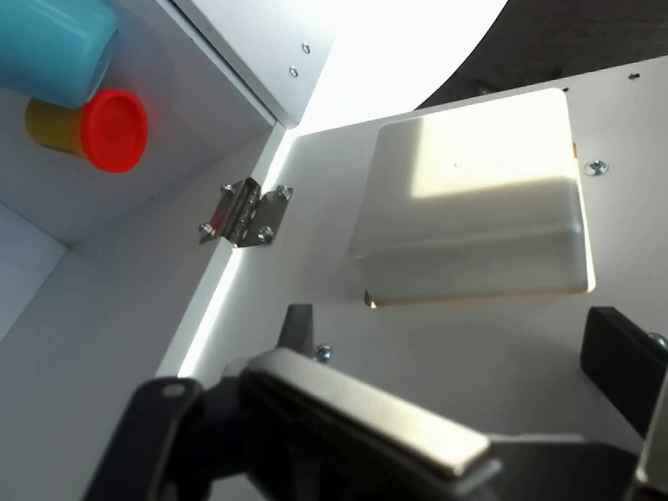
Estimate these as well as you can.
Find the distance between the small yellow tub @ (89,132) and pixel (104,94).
2.4 centimetres or so.

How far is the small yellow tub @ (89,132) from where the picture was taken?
30.4 centimetres or so.

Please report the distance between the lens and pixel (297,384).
Close to 9.9 centimetres.

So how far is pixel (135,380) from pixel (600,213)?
The distance is about 20.6 centimetres.

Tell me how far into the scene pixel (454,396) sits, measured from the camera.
Approximately 16.5 centimetres.

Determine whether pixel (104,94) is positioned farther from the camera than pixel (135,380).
yep

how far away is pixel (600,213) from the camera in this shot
It's 18.9 centimetres away.

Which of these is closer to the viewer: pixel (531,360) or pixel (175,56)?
Closer: pixel (531,360)

